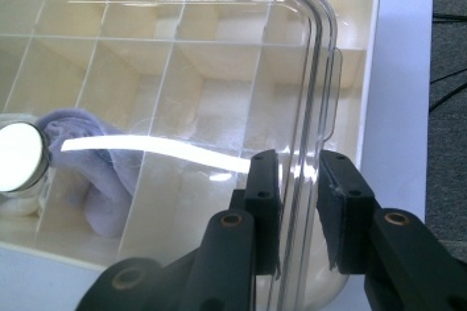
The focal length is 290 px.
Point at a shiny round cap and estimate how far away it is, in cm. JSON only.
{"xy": [16, 158], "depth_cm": 16.2}
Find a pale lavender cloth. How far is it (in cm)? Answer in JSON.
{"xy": [93, 178], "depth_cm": 16.3}
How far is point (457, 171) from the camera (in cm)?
77.7
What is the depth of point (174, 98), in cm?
18.5
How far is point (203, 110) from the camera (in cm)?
21.6
